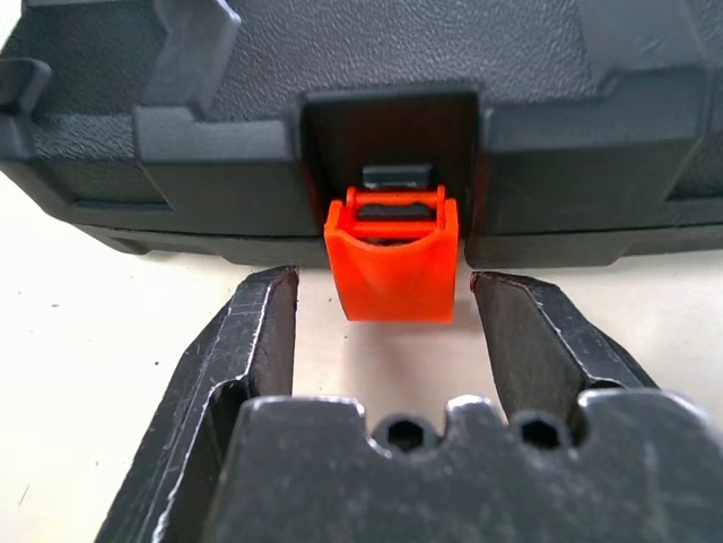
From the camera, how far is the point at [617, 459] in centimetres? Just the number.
5.6
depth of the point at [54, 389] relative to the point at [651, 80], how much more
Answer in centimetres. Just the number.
5.5
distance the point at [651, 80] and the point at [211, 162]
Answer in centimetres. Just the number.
8.2
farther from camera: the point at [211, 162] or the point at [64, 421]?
point at [64, 421]
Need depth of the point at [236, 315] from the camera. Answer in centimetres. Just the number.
7.8
